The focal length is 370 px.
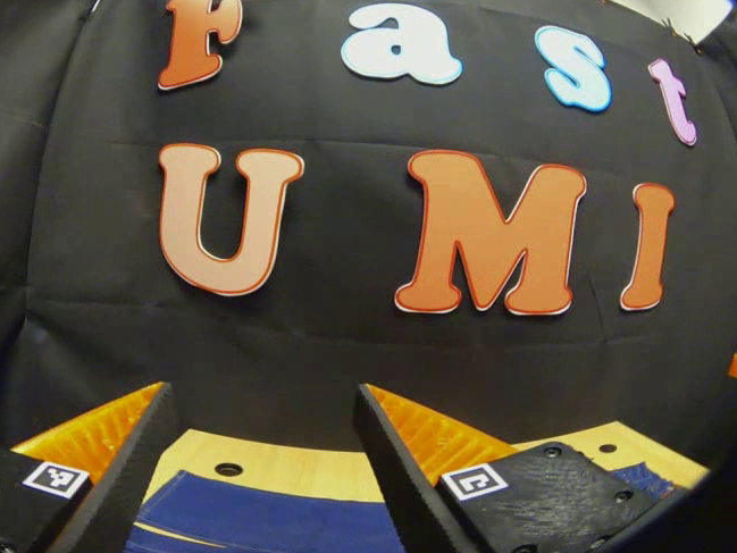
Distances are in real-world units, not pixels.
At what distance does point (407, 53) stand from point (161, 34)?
54.7 centimetres

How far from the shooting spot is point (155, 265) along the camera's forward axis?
0.630 m

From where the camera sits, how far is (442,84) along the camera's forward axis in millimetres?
562

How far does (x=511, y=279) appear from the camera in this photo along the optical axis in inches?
23.63

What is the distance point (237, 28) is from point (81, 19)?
46.3 centimetres

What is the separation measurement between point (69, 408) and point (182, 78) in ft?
2.990

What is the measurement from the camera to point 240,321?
0.643 meters

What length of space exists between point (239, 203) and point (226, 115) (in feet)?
0.644

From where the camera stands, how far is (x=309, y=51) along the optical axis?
1.800 feet

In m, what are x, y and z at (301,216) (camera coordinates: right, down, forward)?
(-0.111, -0.114, 0.593)

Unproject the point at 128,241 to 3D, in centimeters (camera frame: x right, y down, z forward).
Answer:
(-47.1, -7.1, 60.4)

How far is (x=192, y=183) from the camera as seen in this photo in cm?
58.2

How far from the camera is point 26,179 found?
19.03 inches

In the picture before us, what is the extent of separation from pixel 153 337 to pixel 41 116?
24.81 inches

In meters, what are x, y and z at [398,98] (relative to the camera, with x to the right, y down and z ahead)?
(0.069, -0.343, 0.563)

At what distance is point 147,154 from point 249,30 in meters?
0.368

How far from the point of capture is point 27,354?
54.2cm

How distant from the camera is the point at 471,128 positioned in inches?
22.32
